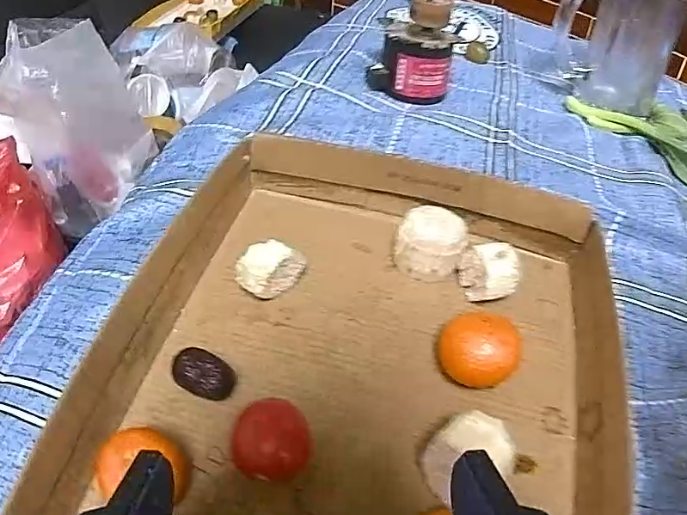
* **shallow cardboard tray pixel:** (605, 343)
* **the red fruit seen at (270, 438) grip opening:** 2.9 centimetres
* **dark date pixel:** (203, 374)
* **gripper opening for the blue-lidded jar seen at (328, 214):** No blue-lidded jar in view
